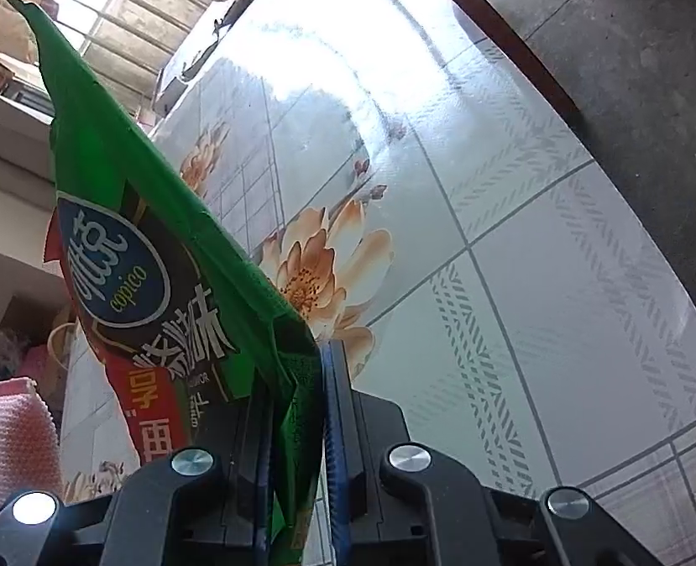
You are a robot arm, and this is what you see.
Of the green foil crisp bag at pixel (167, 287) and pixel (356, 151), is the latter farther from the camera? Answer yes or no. Yes
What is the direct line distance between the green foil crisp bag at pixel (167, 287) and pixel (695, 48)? 79.6 cm
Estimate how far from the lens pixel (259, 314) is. 8.9 cm
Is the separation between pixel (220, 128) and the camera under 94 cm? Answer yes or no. Yes
